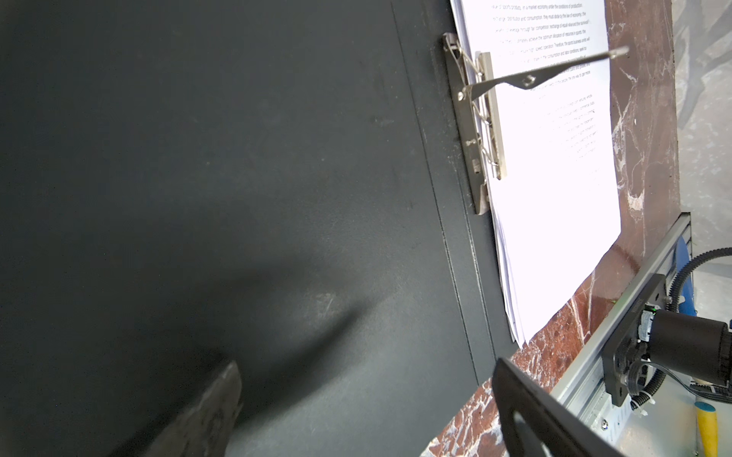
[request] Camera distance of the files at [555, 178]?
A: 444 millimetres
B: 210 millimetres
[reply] B
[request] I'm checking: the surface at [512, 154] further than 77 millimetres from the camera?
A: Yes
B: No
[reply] A
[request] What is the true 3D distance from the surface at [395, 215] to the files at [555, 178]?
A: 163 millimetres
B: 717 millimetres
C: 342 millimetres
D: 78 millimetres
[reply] A
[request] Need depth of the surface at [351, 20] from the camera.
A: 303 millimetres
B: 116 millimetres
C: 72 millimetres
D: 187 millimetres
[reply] B
